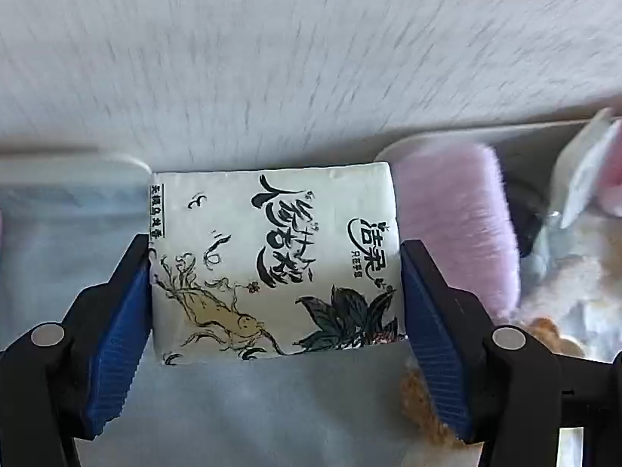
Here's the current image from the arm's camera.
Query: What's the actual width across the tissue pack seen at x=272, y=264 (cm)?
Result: 6.2 cm
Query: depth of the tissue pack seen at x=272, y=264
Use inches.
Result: 4.3 in
